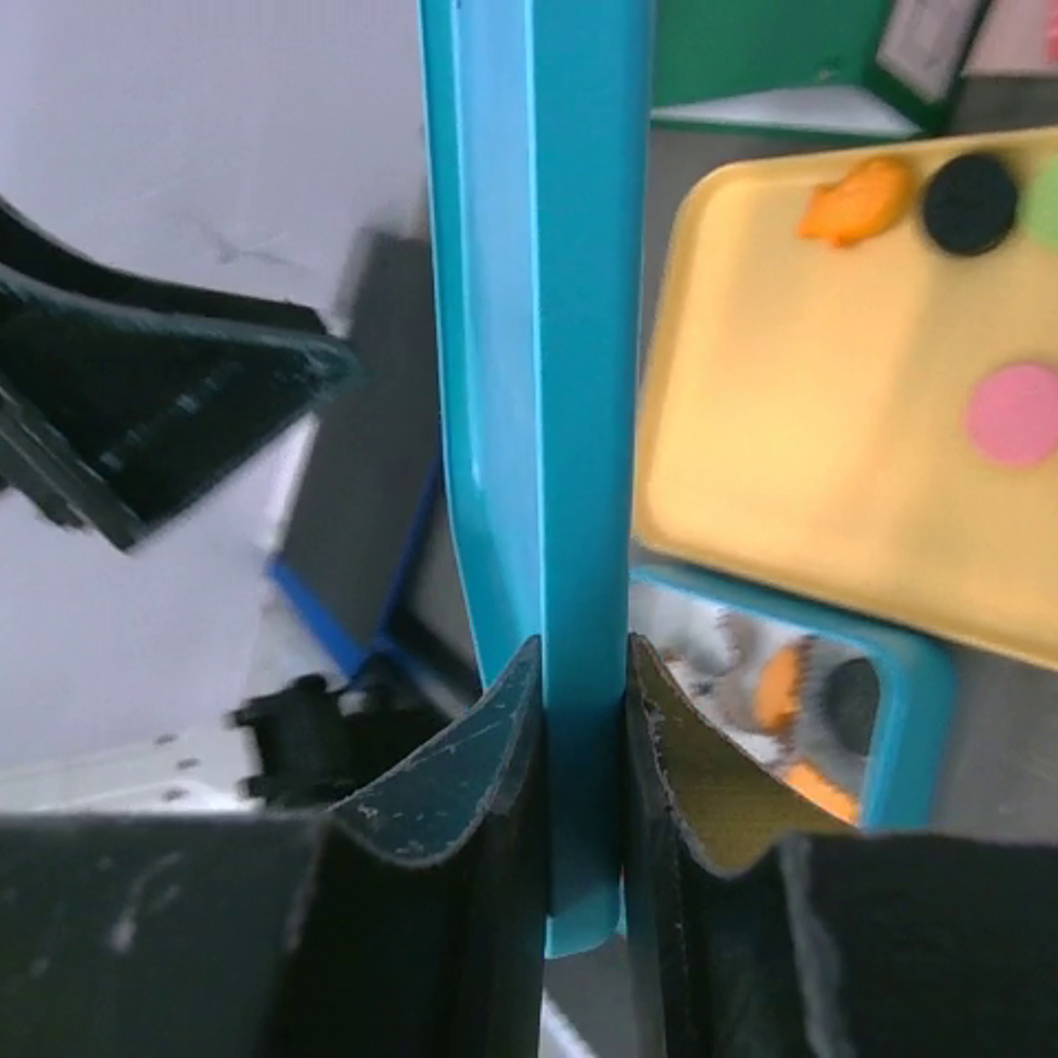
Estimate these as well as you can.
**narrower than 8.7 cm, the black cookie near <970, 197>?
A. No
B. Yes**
B

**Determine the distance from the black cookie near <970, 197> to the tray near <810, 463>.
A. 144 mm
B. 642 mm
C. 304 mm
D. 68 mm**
A

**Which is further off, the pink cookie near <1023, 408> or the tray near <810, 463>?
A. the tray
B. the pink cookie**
A

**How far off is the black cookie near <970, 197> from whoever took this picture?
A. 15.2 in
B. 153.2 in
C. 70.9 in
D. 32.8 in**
A

